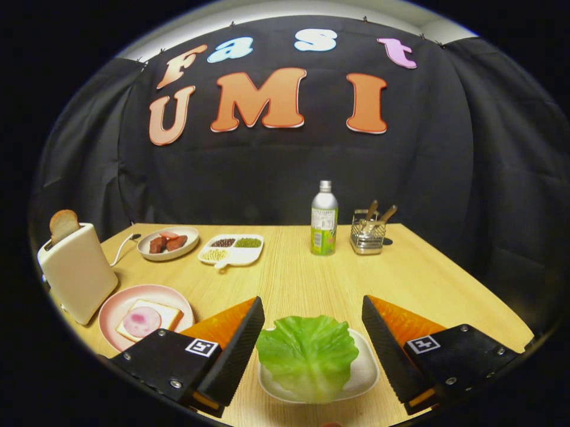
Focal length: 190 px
The depth of the green-labelled bottle seen at (324, 219) is 0.44 m.
The depth of the wooden table seen at (295, 279) is 0.38 m.
The depth of the spot at pixel (339, 98) is 0.59 m.
The depth of the spot at pixel (302, 216) is 0.77 m.
The depth of the spot at pixel (268, 277) is 0.39 m.
The depth of the spot at pixel (342, 233) is 0.62 m.
Checking the spot at pixel (235, 143) against the spot at pixel (327, 273), the one with less depth is the spot at pixel (327, 273).
The 3D distance between the green-labelled bottle seen at (324, 219) and the wooden table seen at (295, 279) comes to 0.17 m.
